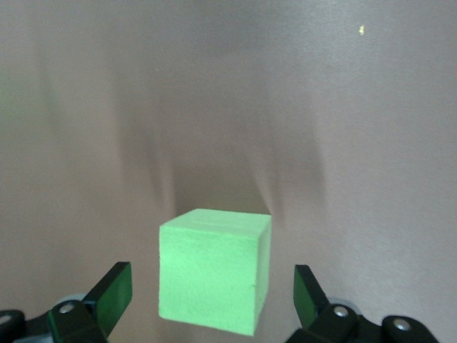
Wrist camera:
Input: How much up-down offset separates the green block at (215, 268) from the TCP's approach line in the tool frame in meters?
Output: up 0.009
